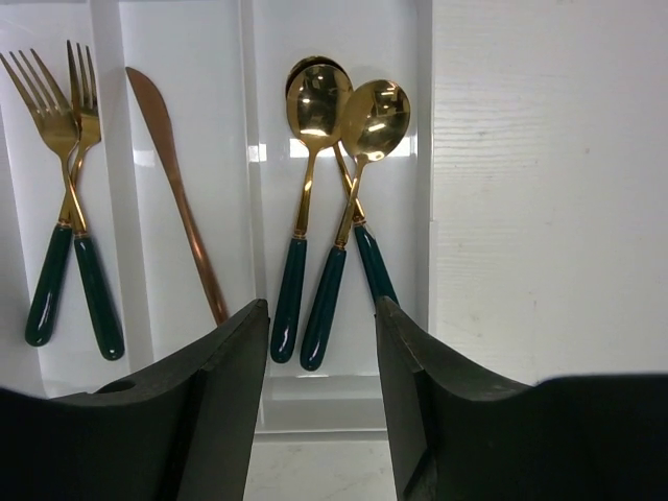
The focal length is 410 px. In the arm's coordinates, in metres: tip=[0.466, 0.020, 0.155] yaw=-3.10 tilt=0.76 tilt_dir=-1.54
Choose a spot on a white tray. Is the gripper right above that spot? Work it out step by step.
White tray: pixel (219, 57)
Going straight down, the gripper lands at: (327, 263)
Gap right in the image ~ -0.063 m
Gap up in the image ~ 0.127 m
Image right, in the arm's axes = (cos(yaw), sin(yaw)) = (cos(-3.10), sin(-3.10)) = (-0.999, -0.042)
Image up, in the arm's axes = (-sin(yaw), cos(yaw)) = (0.042, -0.999)
Move = gap right * image right + gap up * image up = -0.063 * (-0.999, -0.042) + 0.127 * (0.042, -0.999) = (0.068, -0.124) m
New position = tip + move = (0.466, 0.020) + (0.068, -0.124) = (0.534, -0.104) m
Length of the move = sqrt(0.068**2 + (-0.124)**2) = 0.141 m
Lined up (within 0.02 m)? 0.141 >= 0.02, so no
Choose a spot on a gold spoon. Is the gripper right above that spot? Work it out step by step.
Gold spoon: pixel (377, 115)
Going straight down, the gripper lands at: (327, 263)
Gap right in the image ~ 0.030 m
Gap up in the image ~ 0.086 m
Image right, in the arm's axes = (cos(yaw), sin(yaw)) = (cos(-3.10), sin(-3.10)) = (-0.999, -0.042)
Image up, in the arm's axes = (-sin(yaw), cos(yaw)) = (0.042, -0.999)
Move = gap right * image right + gap up * image up = 0.030 * (-0.999, -0.042) + 0.086 * (0.042, -0.999) = (-0.026, -0.087) m
New position = tip + move = (0.466, 0.020) + (-0.026, -0.087) = (0.440, -0.067) m
Length of the move = sqrt((-0.026)**2 + (-0.087)**2) = 0.091 m
Lined up (within 0.02 m)? 0.091 >= 0.02, so no
